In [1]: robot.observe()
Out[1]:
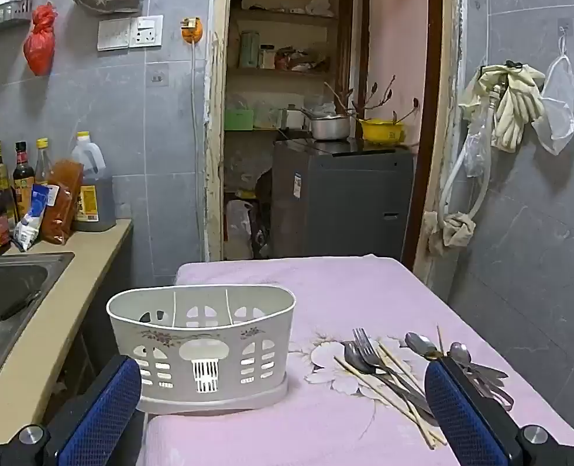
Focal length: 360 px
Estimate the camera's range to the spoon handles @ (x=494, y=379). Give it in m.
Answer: 0.393
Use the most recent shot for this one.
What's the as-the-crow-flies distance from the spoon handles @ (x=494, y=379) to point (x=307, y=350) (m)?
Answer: 0.262
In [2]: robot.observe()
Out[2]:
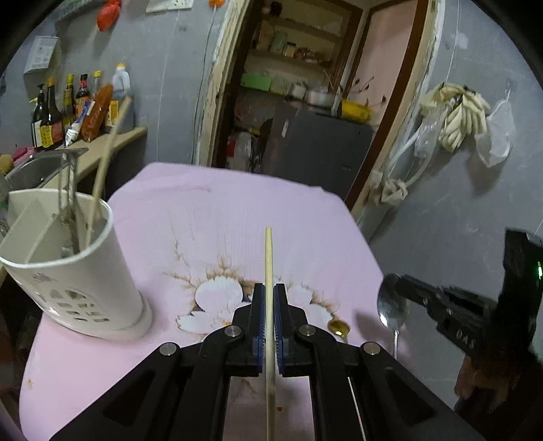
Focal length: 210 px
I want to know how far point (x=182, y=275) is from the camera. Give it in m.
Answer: 0.225
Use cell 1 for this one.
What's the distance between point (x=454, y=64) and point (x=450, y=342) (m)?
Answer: 0.888
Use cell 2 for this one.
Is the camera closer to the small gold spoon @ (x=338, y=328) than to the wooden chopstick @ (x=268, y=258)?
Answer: No
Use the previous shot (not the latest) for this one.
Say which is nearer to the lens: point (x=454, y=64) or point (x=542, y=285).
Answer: point (x=542, y=285)
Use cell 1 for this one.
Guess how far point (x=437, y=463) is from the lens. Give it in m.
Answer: 0.286
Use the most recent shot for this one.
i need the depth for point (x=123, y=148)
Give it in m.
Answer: 0.612
